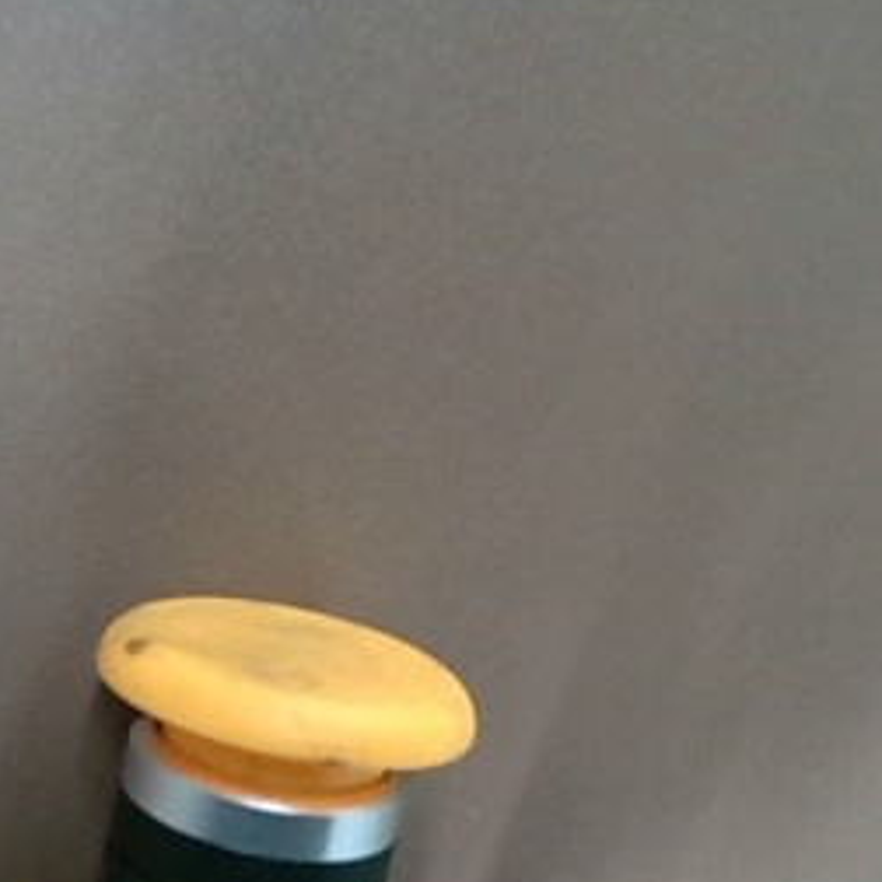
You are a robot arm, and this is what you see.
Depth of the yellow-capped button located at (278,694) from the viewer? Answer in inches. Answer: 4.8 inches.
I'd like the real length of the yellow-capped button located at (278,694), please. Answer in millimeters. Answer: 36 millimeters.
